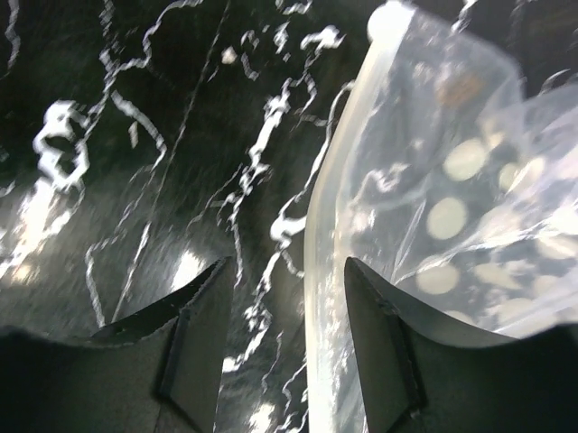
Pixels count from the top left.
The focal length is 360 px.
The distance from the camera to the surface at (551,103) is 24 centimetres.
Looking through the camera, the zipper at pixel (318,244) is about 23 centimetres away.
A string stretched from the surface at (472,185) to the zipper at pixel (318,244) would measure 11 centimetres.
Between the zip-top bag at pixel (452,198) and the surface at (52,147), the greater distance from the camera belongs to the zip-top bag at pixel (452,198).
Out of the surface at (521,241) and the surface at (280,184), closest to the camera is the surface at (280,184).
Taking the surface at (356,29) as the reference, the surface at (472,185) is farther away by 4 centimetres.
